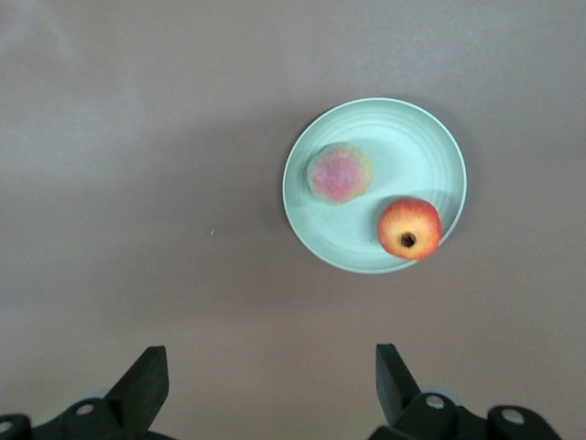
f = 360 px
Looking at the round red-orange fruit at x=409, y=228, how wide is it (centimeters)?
7.2

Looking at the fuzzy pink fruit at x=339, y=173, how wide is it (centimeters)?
7.5

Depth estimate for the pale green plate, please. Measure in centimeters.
44.0

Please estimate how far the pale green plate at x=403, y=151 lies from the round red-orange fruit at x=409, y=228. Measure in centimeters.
10.3

